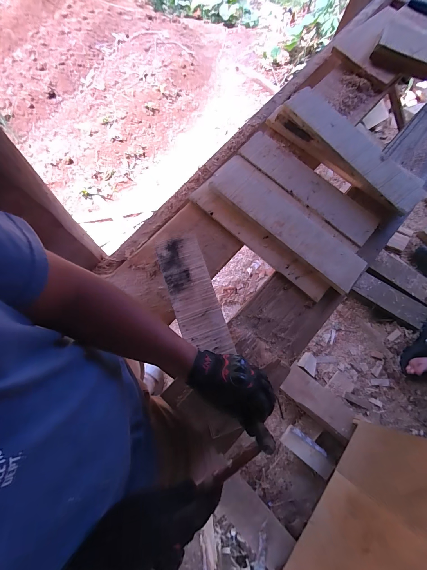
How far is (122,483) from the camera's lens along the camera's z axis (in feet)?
1.250

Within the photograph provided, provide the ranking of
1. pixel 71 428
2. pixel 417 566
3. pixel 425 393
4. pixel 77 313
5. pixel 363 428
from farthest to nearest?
pixel 425 393 > pixel 363 428 > pixel 417 566 > pixel 77 313 > pixel 71 428

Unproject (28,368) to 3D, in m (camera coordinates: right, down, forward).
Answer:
(-0.165, 0.074, 0.240)

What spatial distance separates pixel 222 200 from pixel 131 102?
2.309m

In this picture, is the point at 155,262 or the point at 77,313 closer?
the point at 77,313

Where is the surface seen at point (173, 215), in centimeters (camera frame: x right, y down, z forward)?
(-9.7, -17.4, 64.1)

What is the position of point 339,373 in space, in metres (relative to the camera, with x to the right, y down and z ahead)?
(0.572, 0.396, 1.180)

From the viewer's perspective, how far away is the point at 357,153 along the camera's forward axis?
600 mm

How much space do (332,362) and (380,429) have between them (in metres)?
0.335

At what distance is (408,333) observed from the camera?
3.884 feet

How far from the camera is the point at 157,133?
2.302 metres

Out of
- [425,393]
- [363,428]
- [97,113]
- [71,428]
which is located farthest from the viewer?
[97,113]

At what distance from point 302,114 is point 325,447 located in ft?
3.900

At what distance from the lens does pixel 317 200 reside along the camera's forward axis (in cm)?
63.7

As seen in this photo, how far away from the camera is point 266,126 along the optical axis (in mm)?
706

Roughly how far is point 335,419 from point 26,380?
1147mm

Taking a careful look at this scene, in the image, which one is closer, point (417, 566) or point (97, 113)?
point (417, 566)

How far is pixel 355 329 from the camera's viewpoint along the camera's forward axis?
124.5 cm

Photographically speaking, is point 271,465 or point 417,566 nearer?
point 417,566

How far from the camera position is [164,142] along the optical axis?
7.599 feet

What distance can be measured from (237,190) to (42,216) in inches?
15.59

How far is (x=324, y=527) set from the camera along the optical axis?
2.669 ft

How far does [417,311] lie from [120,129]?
2.454 meters
